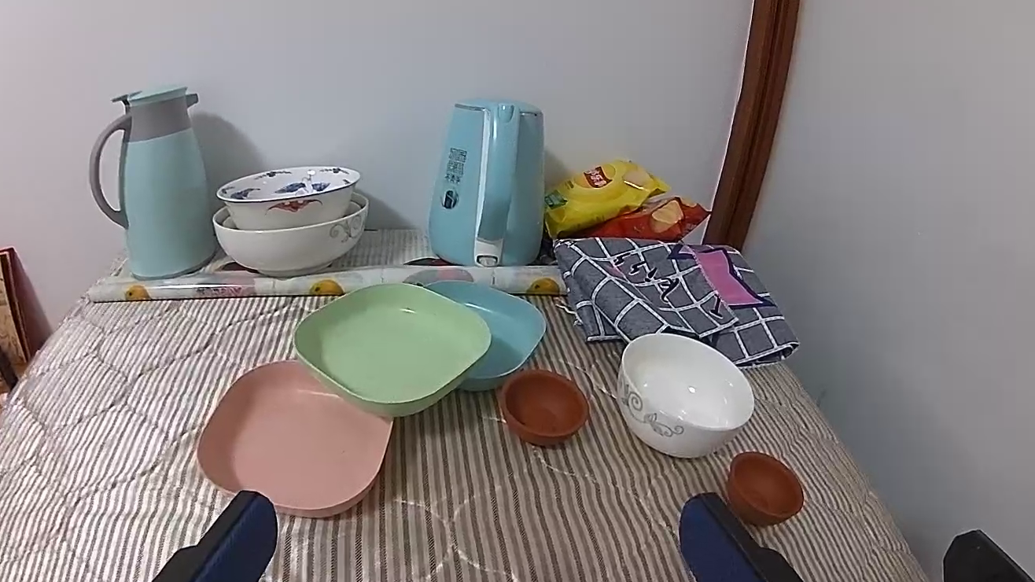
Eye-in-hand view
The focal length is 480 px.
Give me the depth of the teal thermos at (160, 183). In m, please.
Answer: About 0.460m
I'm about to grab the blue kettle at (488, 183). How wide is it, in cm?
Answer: About 13.5cm
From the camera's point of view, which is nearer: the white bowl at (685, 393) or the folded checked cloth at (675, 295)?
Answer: The white bowl
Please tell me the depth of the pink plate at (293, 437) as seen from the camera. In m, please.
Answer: About 0.357m
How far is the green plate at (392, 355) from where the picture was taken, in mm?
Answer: About 401mm
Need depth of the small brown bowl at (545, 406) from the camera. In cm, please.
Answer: About 40.4cm
